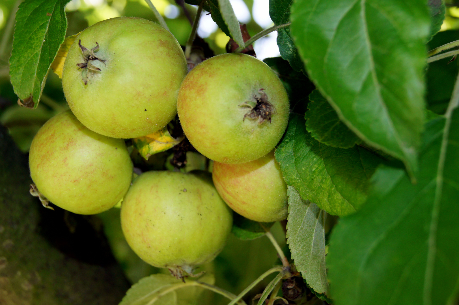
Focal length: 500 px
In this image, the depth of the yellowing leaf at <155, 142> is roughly 28.3 cm.
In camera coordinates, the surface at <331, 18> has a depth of 19.1 cm.
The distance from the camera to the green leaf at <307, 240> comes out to 26.6 cm.
